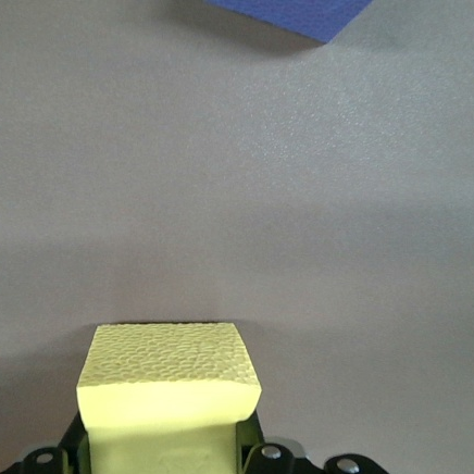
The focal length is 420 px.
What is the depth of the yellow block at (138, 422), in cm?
12.8
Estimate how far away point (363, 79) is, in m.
0.186
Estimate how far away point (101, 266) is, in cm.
18.7
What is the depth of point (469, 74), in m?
0.189
